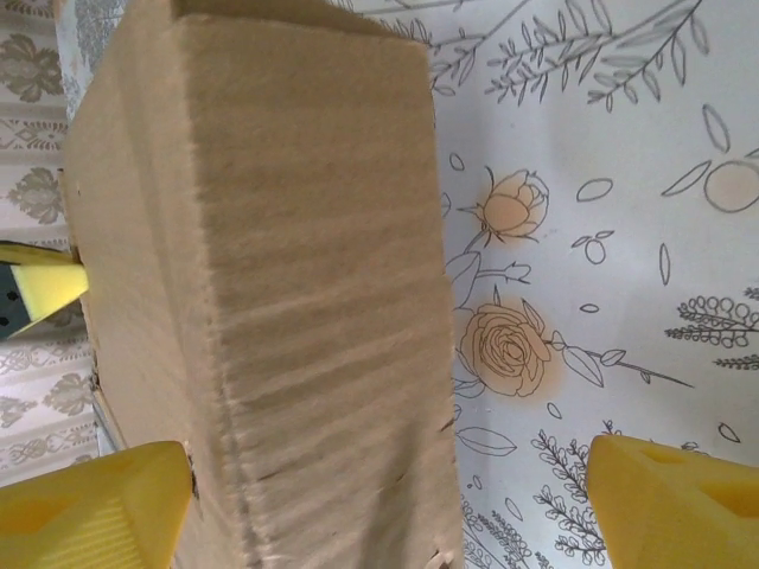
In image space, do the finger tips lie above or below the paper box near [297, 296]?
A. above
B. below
B. below
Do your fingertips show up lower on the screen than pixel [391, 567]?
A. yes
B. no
B. no
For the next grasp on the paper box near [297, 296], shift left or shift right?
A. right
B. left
B. left
